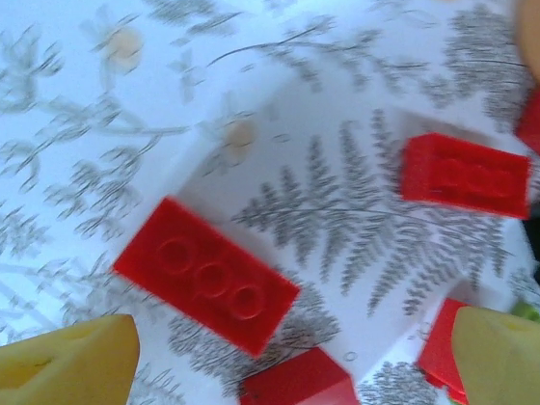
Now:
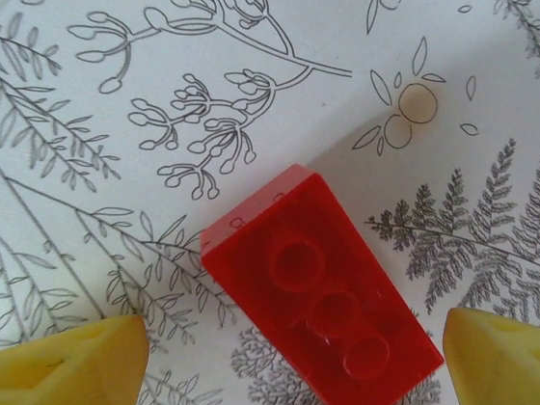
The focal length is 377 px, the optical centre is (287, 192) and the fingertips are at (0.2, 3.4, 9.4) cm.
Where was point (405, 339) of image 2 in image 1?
[268, 282]
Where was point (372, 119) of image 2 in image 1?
[211, 152]
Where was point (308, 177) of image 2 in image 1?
[163, 200]
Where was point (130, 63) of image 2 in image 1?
[37, 167]
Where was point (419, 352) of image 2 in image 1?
[281, 288]
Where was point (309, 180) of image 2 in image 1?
[163, 202]
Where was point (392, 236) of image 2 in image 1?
[255, 223]
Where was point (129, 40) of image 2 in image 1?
[32, 154]
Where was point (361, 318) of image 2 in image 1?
[233, 277]
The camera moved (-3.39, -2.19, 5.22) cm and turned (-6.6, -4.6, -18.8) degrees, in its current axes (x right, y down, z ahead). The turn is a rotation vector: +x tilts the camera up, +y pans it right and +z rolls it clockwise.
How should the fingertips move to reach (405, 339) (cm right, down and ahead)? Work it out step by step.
In image 1: (268, 282)
Lens distortion: small
Without the rotation = (268, 282) rotated by (6.6, 4.6, 18.8) degrees = (277, 232)
Disparity in x = 277 - 405 = -128 px
Pixels from centre = 277 - 287 = -10 px
Depth = (focal length · move right - pixels from centre · move ahead) / disparity = (377 · (-3.39) - (-10) · 5.22) / (-128) = (-1278.03 - (-52.2)) / (-128) = -1225.83 / (-128) = 9.6 cm
Right of the camera = (x - centre x) · depth / focal length = (405 - 287) · 9.6 / 377 = 3.0 cm
Down from the camera = (y - centre y) · depth / focal length = (339 - 192) · 9.6 / 377 = 3.7 cm
From the fingertips = (right, down, depth) - fingertips = (3.0, 3.7, 9.6) - (0.2, 3.4, 9.4) = (2.8, 0.3, 0.2) cm
Is that point where the fingertips would close? maybe
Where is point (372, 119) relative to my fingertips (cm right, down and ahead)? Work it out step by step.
In image 1: (211, 152)
Lens distortion: small
Without the rotation = (211, 152) rotated by (6.6, 4.6, 18.8) degrees = (264, 91)
Disparity in x = 264 - 372 = -108 px
Pixels from centre = 264 - 287 = -23 px
Depth = (focal length · move right - pixels from centre · move ahead) / disparity = (377 · (-3.39) - (-23) · 5.22) / (-108) = (-1278.03 - (-120.06)) / (-108) = -1157.97 / (-108) = 10.7 cm
Right of the camera = (x - centre x) · depth / focal length = (372 - 287) · 10.7 / 377 = 2.4 cm
Down from the camera = (y - centre y) · depth / focal length = (119 - 192) · 10.7 / 377 = -2.1 cm
From the fingertips = (right, down, depth) - fingertips = (2.4, -2.1, 10.7) - (0.2, 3.4, 9.4) = (2.2, -5.5, 1.3) cm
Is that point where the fingertips would close? no
